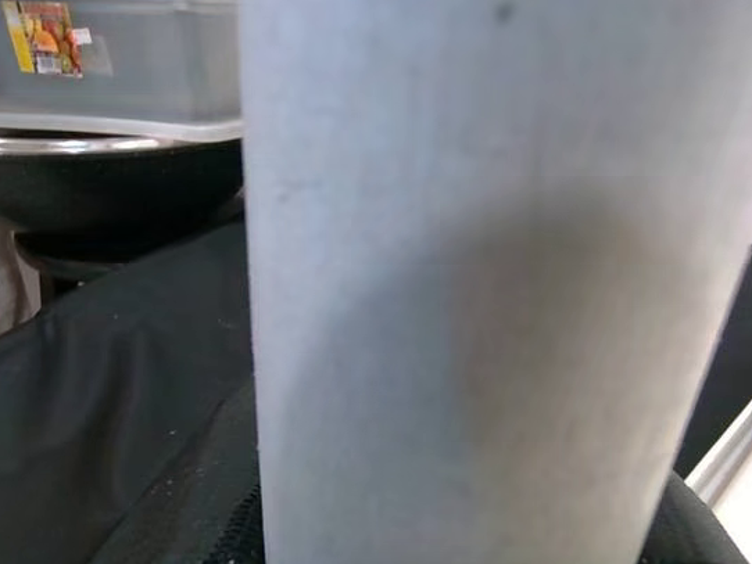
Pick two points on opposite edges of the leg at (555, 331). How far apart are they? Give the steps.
Real size ≈ 4.8 cm
Edges: (253, 331), (720, 331)
Size in the image = 720 − 253 = 467 px
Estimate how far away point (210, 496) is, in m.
0.063
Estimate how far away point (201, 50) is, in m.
0.461
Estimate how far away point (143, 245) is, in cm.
44.0
